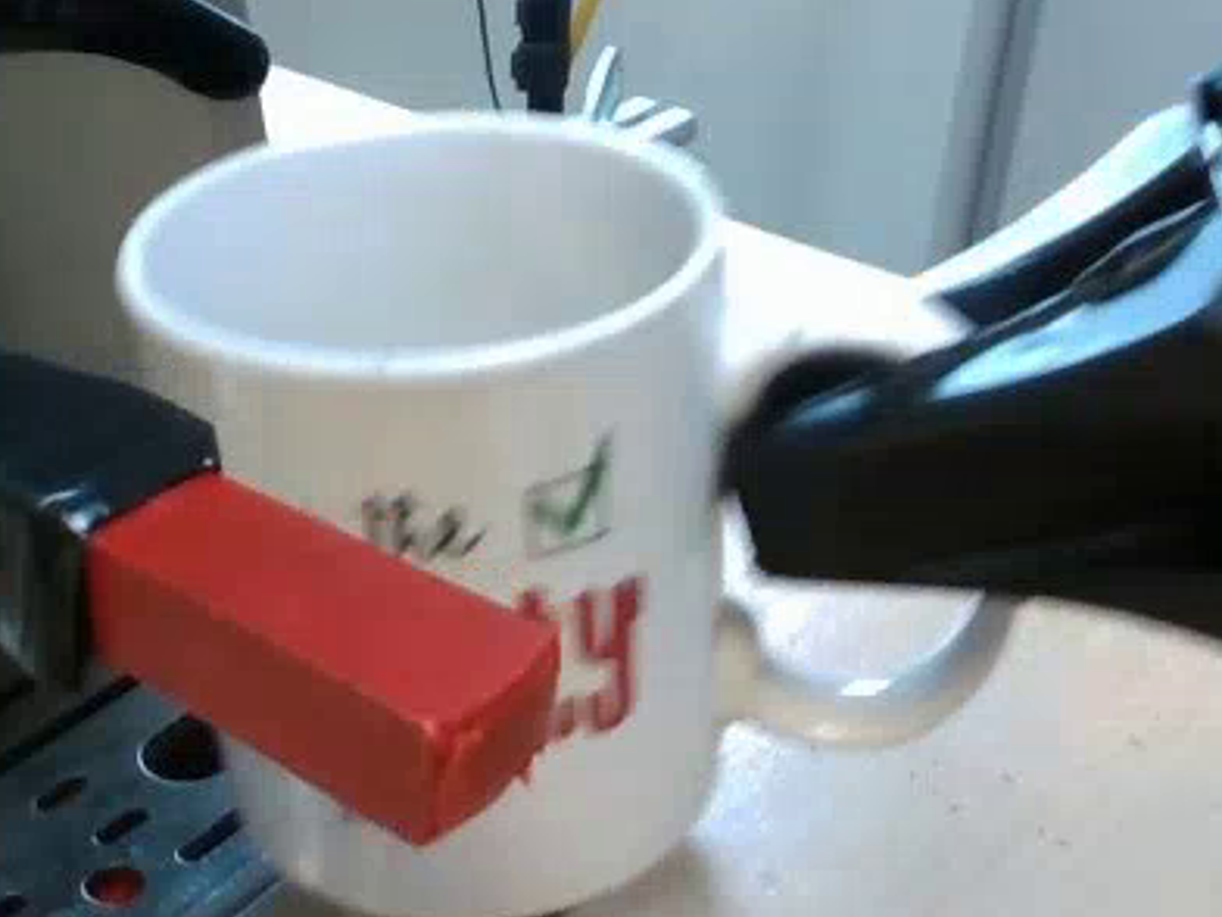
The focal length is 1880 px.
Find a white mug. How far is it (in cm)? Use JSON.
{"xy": [381, 369], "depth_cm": 22.2}
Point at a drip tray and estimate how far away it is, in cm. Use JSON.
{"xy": [23, 840], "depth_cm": 35.6}
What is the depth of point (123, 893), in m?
0.347
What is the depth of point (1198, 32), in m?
1.325
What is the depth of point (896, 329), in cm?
25.0
